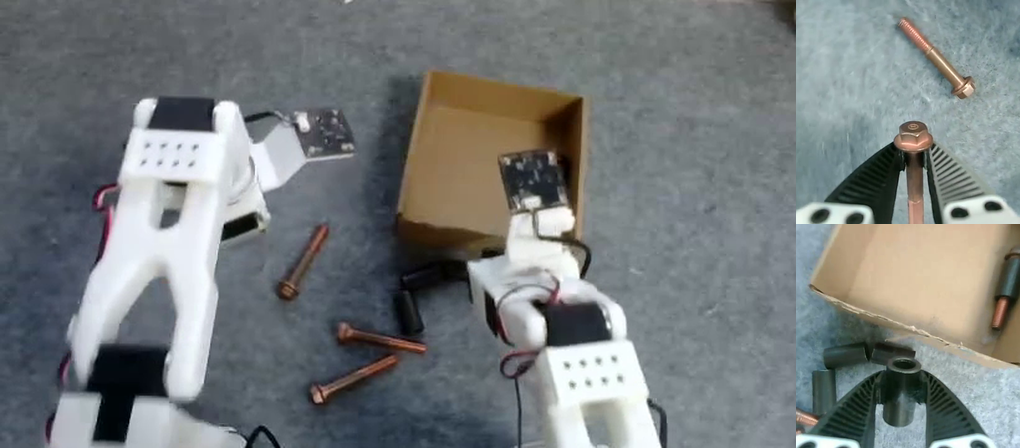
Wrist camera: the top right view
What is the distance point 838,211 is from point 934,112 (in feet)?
0.398

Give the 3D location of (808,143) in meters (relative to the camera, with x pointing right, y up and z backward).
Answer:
(-0.092, -0.029, -0.203)

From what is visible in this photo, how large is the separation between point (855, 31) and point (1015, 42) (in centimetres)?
11.9

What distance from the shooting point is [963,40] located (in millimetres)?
155

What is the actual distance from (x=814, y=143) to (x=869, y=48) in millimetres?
104

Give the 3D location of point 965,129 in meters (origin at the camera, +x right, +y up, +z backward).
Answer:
(0.052, -0.016, -0.186)

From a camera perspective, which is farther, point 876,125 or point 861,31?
point 876,125

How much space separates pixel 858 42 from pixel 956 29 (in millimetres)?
73

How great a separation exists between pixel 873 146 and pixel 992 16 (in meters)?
0.146

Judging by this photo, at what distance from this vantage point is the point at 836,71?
0.171 metres

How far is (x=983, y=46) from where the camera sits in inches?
6.12

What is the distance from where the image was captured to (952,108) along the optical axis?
0.585 ft

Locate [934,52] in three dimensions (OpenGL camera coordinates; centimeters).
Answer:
(1.9, 4.3, -15.2)

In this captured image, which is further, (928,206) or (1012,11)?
(928,206)

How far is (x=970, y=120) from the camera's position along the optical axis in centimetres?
18.2

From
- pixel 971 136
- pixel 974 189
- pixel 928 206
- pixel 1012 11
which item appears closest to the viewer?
pixel 974 189

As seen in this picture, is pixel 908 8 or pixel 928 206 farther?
pixel 928 206

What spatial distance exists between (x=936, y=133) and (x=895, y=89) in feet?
0.176

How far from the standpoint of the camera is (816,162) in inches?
8.31

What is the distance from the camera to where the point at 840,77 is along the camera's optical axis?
0.568ft

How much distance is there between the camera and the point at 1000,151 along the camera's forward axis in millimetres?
193

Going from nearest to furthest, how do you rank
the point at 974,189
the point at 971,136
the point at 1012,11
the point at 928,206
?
the point at 974,189 → the point at 1012,11 → the point at 971,136 → the point at 928,206

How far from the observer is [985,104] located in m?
0.175
